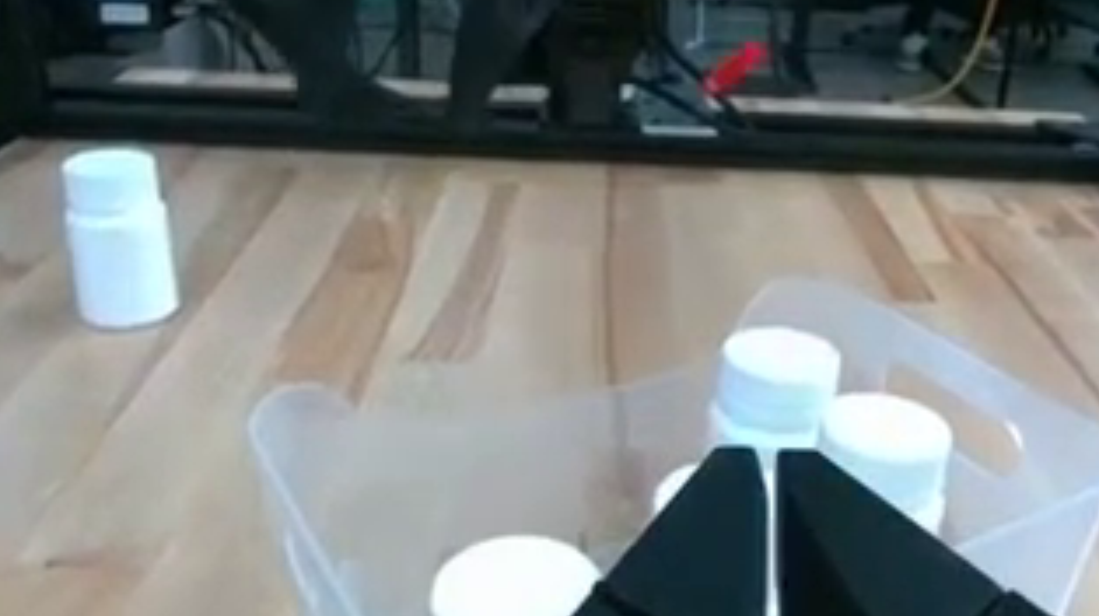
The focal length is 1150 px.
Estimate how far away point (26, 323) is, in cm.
49.6
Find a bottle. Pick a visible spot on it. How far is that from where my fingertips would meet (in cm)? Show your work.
Where the fingertips would meet: at (795, 514), depth ≈ 10.9 cm
Bottle: at (117, 215), depth ≈ 48.0 cm
Ahead = object depth - fingertip depth = 48.0 - 10.9 = 37.1 cm
Right of the fingertips ≈ -24.9 cm
Down from the fingertips ≈ -6.2 cm
Straight-line distance = √(ahead² + right² + down²) = √(37.1² + (-24.9)² + (-6.2)²) = 45.1 cm
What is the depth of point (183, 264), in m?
0.564
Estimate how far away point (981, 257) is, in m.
0.645
